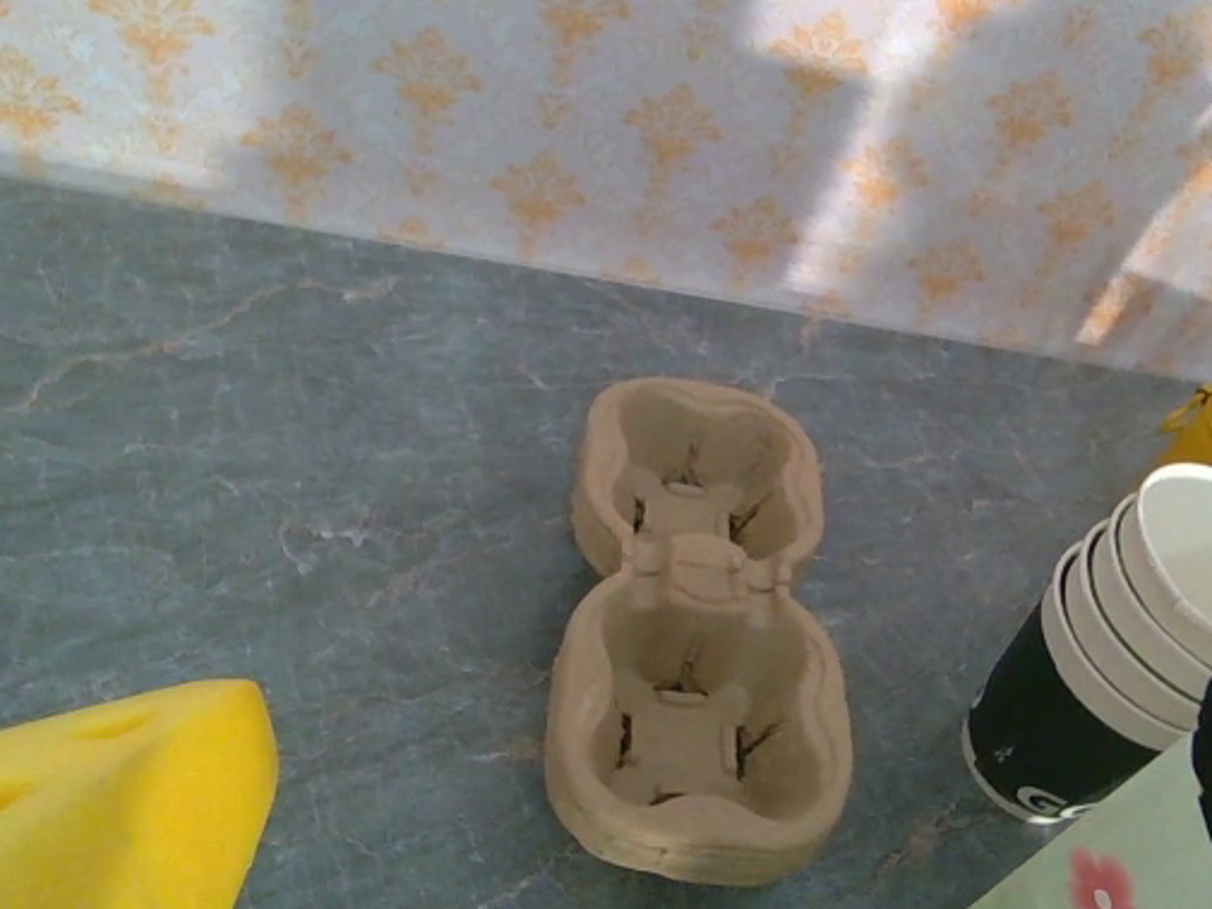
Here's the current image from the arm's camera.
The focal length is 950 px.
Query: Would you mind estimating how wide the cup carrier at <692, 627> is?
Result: 101 millimeters
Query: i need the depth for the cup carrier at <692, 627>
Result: 366 millimeters
